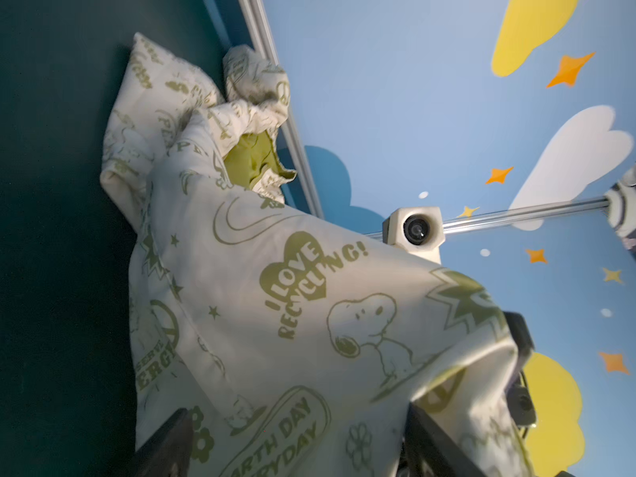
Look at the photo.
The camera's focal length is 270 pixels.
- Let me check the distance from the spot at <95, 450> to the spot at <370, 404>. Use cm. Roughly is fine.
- 20 cm
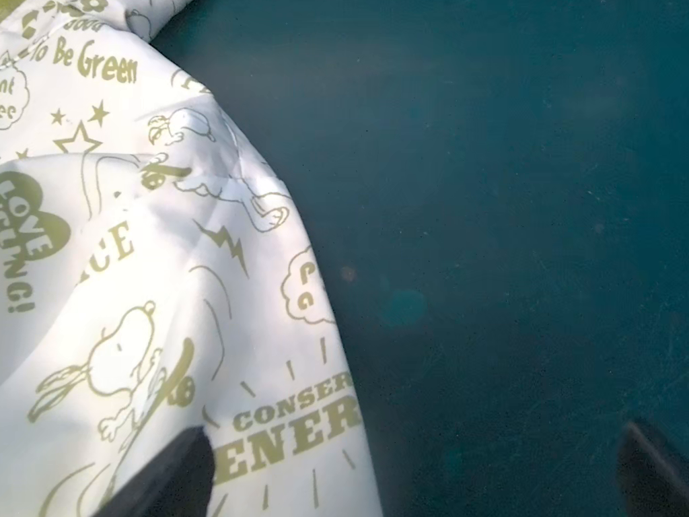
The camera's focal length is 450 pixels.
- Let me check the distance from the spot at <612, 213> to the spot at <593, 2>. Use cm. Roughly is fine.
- 18 cm
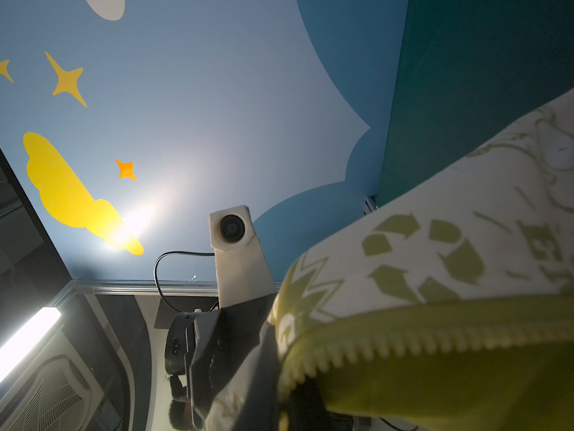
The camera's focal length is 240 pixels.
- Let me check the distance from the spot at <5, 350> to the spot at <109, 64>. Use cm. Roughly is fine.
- 69 cm
